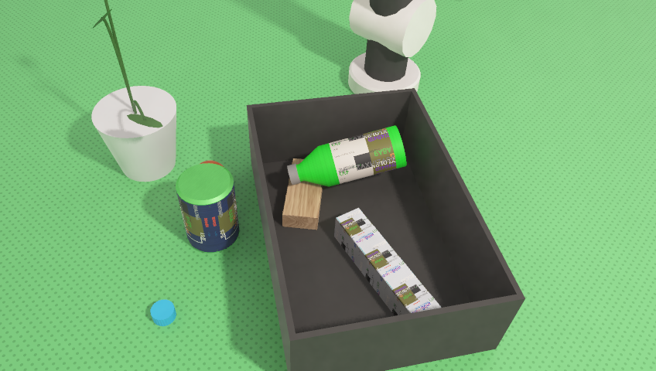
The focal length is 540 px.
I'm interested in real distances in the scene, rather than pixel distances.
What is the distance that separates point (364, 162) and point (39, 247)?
468 millimetres

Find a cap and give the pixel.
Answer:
[163,312]

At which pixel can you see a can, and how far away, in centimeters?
(208, 206), 68.7 centimeters

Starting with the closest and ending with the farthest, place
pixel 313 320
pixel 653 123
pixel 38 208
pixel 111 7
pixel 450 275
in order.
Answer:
pixel 313 320 → pixel 450 275 → pixel 38 208 → pixel 653 123 → pixel 111 7

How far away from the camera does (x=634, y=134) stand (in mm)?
976

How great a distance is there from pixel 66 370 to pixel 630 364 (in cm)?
68.3

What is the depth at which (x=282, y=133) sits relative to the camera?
0.84m

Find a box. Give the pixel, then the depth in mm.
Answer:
(381, 265), 704 mm

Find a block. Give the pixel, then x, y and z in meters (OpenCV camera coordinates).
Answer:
(302, 204), at (-0.038, 0.027, 0.788)

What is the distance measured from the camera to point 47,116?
94.1cm

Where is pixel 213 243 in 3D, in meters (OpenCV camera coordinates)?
(-0.157, 0.079, 0.742)

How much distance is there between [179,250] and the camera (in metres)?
0.76

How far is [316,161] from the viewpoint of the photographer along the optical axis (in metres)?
0.78

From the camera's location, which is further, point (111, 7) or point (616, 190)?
point (111, 7)

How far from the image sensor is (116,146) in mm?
777

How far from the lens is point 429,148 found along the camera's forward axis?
795 millimetres

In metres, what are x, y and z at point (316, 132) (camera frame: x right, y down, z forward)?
(-0.019, -0.083, 0.857)

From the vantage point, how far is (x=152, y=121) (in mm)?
693

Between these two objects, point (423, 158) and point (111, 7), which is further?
point (111, 7)

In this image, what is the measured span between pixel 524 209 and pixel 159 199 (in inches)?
22.00

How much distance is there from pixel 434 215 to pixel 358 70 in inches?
13.51
